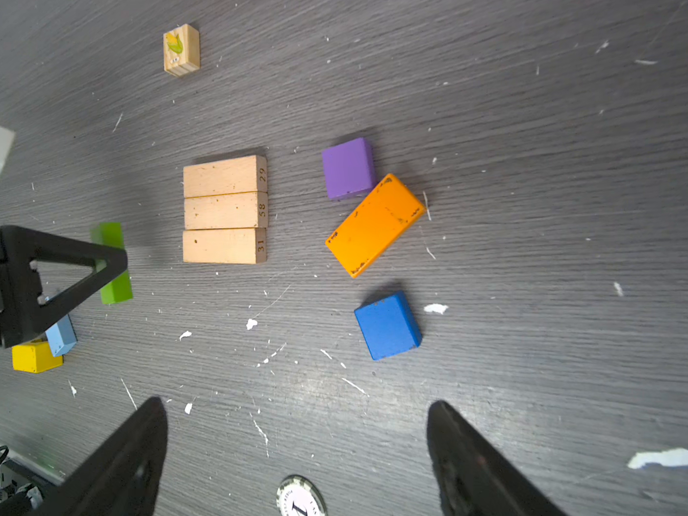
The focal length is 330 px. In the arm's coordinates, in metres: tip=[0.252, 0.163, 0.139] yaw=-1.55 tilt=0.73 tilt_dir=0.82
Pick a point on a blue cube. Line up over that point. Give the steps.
Blue cube: pixel (386, 320)
Spot straight below the gripper: (398, 324)
Error right in the picture ≈ -0.006 m
Error up in the picture ≈ 0.001 m
Picture right, in the arm's axes = (cos(yaw), sin(yaw)) = (cos(-1.55), sin(-1.55)) = (0.021, -1.000)
Picture up, in the arm's axes = (-sin(yaw), cos(yaw)) = (1.000, 0.021)
Move = error right · picture right + error up · picture up = -0.006 · (0.021, -1.000) + 0.001 · (1.000, 0.021) = (0.001, 0.006) m
New position = tip + move = (0.252, 0.163) + (0.001, 0.006) = (0.253, 0.169) m
Length of the move = √(0.001² + 0.006²) = 0.006 m
Lined up before moving (within 0.02 m)? 0.006 < 0.02, so yes
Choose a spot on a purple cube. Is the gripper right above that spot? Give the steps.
Purple cube: pixel (347, 165)
Spot straight below the gripper: (398, 324)
Error right in the picture ≈ -0.030 m
Error up in the picture ≈ 0.089 m
Picture right, in the arm's axes = (cos(yaw), sin(yaw)) = (cos(-1.55), sin(-1.55)) = (0.021, -1.000)
Picture up, in the arm's axes = (-sin(yaw), cos(yaw)) = (1.000, 0.021)
Move = error right · picture right + error up · picture up = -0.030 · (0.021, -1.000) + 0.089 · (1.000, 0.021) = (0.088, 0.032) m
New position = tip + move = (0.252, 0.163) + (0.088, 0.032) = (0.340, 0.195) m
Length of the move = √(0.088² + 0.032²) = 0.094 m
Lined up (within 0.02 m)? 0.094 ≥ 0.02, so no
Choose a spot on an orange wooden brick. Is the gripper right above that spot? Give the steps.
Orange wooden brick: pixel (390, 210)
Spot straight below the gripper: (398, 324)
Error right in the picture ≈ -0.005 m
Error up in the picture ≈ 0.061 m
Picture right, in the arm's axes = (cos(yaw), sin(yaw)) = (cos(-1.55), sin(-1.55)) = (0.021, -1.000)
Picture up, in the arm's axes = (-sin(yaw), cos(yaw)) = (1.000, 0.021)
Move = error right · picture right + error up · picture up = -0.005 · (0.021, -1.000) + 0.061 · (1.000, 0.021) = (0.061, 0.006) m
New position = tip + move = (0.252, 0.163) + (0.061, 0.006) = (0.313, 0.169) m
Length of the move = √(0.061² + 0.006²) = 0.061 m
Lined up (within 0.02 m)? 0.061 ≥ 0.02, so no
